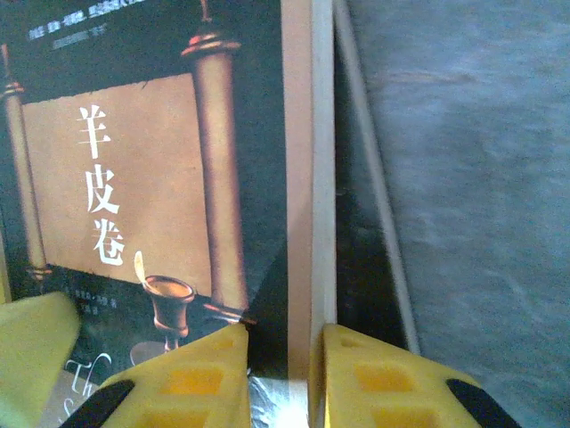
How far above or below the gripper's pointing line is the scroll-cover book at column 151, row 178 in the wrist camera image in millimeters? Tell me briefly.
Should be 38 mm up.
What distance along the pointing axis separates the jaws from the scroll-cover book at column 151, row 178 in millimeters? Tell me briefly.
Around 23 mm forward.
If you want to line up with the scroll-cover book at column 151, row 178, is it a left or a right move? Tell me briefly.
left
